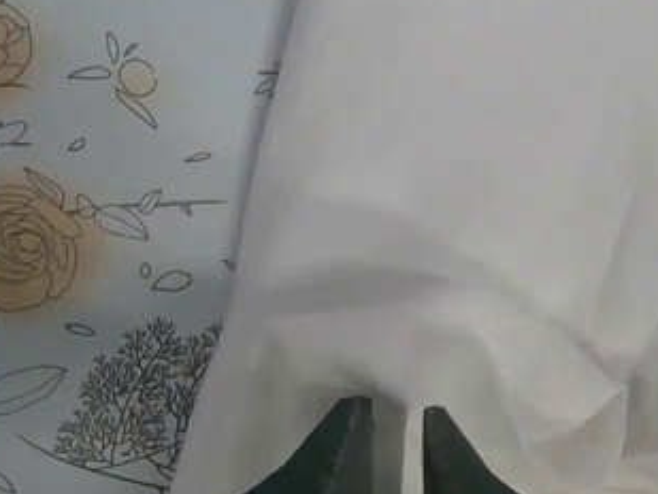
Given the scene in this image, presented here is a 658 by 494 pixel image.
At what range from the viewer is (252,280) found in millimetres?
190

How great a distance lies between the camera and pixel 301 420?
0.19 meters

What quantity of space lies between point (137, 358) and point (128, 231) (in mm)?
29

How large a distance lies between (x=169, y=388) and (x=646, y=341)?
0.12 meters

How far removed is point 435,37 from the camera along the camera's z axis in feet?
0.64

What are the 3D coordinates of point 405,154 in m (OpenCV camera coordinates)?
(0.018, -0.021, 0.193)

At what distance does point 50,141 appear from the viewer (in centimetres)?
17.8

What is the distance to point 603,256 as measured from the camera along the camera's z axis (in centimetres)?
21.1

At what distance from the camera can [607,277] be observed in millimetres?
212

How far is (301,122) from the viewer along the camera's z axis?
0.19 meters

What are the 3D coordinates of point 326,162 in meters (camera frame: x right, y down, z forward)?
(0.000, -0.018, 0.189)

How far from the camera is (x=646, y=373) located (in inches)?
8.84

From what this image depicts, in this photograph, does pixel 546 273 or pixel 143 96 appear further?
pixel 546 273

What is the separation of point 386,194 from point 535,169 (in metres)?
0.04

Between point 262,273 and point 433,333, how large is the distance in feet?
0.13

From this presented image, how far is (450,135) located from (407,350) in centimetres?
5.1

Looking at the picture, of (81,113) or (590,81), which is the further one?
(590,81)

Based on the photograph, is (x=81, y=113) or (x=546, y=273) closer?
(x=81, y=113)

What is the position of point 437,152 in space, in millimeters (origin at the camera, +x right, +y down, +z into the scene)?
(26, -22, 196)

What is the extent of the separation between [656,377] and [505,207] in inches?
2.83

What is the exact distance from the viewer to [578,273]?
0.21m
